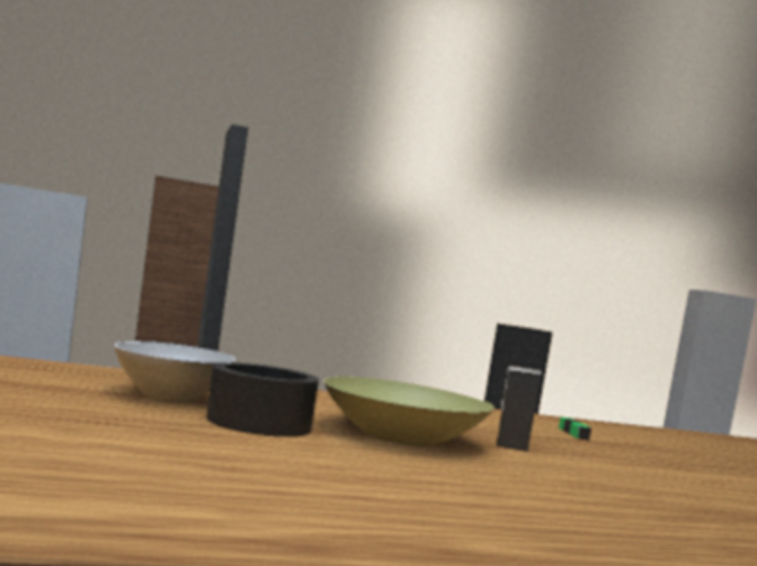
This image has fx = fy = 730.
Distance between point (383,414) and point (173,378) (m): 0.19
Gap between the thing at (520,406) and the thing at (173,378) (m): 0.26
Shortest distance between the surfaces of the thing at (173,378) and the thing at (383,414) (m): 0.09
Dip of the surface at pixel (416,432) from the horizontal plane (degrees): 39
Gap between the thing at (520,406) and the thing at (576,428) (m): 0.13
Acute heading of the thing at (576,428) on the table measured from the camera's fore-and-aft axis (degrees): 7
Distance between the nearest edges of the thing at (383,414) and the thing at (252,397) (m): 0.01
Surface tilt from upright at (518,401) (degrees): 0
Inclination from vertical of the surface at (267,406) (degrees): 0
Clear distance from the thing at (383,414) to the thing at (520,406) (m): 0.02
